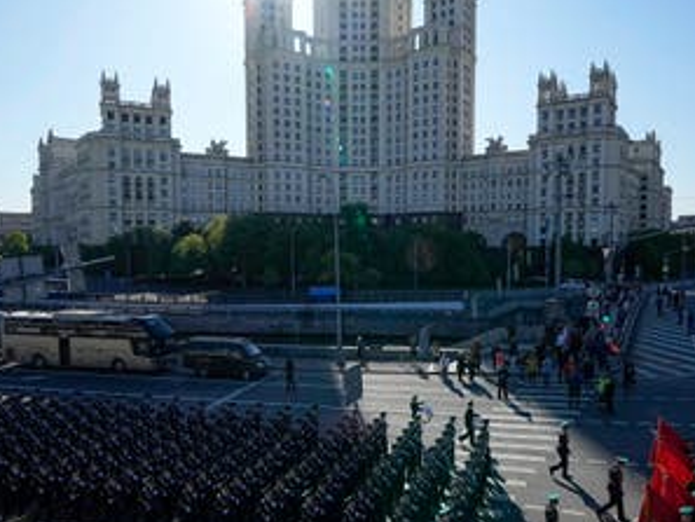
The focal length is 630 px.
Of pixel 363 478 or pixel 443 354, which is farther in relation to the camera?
pixel 443 354

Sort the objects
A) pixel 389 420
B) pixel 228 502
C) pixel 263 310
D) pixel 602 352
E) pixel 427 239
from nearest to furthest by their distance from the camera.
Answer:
pixel 228 502
pixel 389 420
pixel 602 352
pixel 263 310
pixel 427 239

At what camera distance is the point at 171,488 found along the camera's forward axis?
1321 cm

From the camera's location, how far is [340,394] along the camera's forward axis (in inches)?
1004

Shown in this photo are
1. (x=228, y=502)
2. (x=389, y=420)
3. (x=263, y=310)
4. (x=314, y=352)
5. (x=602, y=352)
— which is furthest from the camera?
(x=263, y=310)

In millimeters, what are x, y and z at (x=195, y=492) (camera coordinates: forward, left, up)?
(12803, 3006, -4695)

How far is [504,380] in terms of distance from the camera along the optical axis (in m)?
23.6

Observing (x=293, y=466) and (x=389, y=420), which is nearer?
(x=293, y=466)

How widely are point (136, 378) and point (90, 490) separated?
16987mm

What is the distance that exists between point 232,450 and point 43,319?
21.0 m

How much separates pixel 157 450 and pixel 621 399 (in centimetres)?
1667

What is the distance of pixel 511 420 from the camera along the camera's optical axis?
815 inches

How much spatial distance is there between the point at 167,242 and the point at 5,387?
53.9 meters

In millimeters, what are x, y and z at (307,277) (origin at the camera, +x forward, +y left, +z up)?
(61001, 3631, -1771)

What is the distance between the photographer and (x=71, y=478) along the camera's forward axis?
13.9 metres

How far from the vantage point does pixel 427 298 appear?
48.5 metres

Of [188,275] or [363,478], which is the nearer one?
[363,478]

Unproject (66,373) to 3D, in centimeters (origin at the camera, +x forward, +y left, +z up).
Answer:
(3129, 1340, -552)

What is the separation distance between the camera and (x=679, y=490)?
402 inches

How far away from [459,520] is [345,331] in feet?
112

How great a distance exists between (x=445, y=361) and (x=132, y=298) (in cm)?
3110

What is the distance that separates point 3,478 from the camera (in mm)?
14483

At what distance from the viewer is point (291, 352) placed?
32.9 meters
